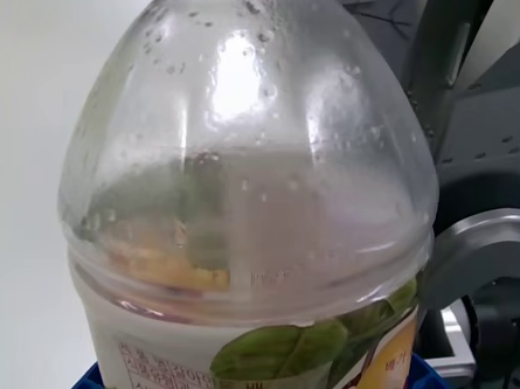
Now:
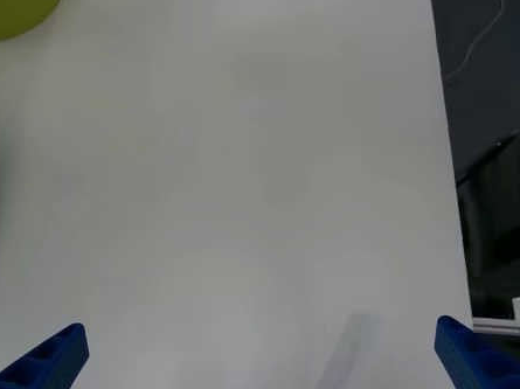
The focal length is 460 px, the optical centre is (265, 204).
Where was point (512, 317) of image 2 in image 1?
[451, 353]
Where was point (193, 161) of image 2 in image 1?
out of view
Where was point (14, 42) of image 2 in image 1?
out of view
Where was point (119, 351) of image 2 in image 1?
out of view
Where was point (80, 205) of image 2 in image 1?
out of view
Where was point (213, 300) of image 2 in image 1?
out of view
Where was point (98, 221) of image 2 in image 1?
out of view
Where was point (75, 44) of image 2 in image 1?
out of view
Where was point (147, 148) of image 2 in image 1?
out of view
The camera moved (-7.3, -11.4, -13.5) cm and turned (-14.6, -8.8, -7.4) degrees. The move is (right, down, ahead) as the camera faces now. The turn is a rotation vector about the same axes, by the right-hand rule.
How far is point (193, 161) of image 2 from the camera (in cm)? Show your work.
Match in image 1: out of view, so can't triangulate
Depth by eye ≈ 43.4 cm
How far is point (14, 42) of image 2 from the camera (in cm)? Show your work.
Match in image 1: out of view, so can't triangulate
Depth by eye ≈ 49.3 cm
